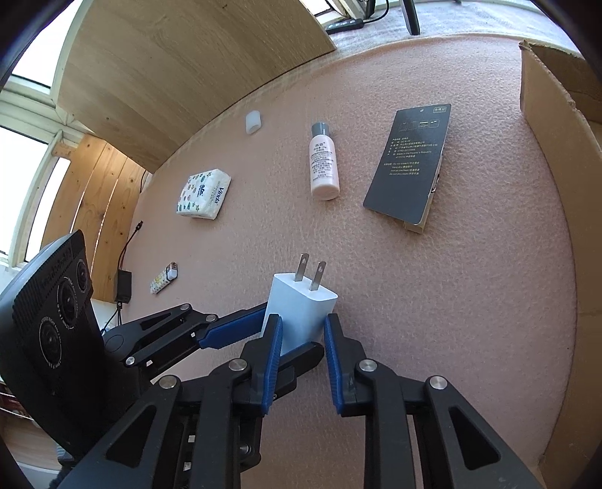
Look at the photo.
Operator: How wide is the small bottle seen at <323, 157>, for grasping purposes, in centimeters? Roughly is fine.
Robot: 2
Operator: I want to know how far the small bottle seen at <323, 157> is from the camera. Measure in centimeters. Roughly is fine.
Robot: 16
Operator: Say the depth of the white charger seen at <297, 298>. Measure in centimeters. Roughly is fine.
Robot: 12
